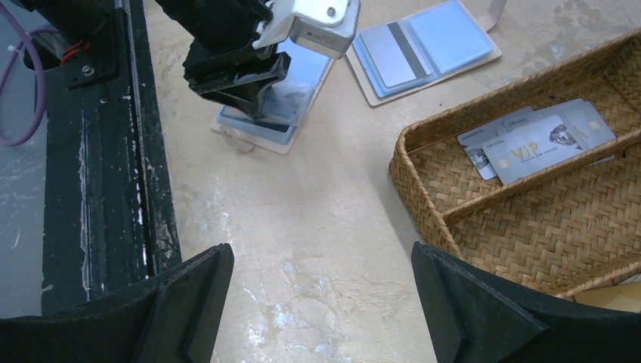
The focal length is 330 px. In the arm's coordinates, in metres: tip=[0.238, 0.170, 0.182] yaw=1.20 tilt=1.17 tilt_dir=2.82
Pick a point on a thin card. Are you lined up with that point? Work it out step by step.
Thin card: at (540, 145)
Where the gripper would land if lowered vertically: (345, 301)
Error right in the picture ≈ 0.197 m
Error up in the picture ≈ 0.138 m
Picture right, in the arm's axes = (cos(yaw), sin(yaw)) = (cos(1.20), sin(1.20)) = (0.362, 0.932)
Picture up, in the arm's axes = (-sin(yaw), cos(yaw)) = (-0.932, 0.362)
Move = error right × picture right + error up × picture up = 0.197 × (0.362, 0.932) + 0.138 × (-0.932, 0.362) = (-0.057, 0.234) m
Goal = tip + move = (0.238, 0.170) + (-0.057, 0.234) = (0.181, 0.404) m
Distance to move = √((-0.057)² + 0.234²) = 0.241 m
Lined up (within 0.02 m)? 0.241 ≥ 0.02, so no
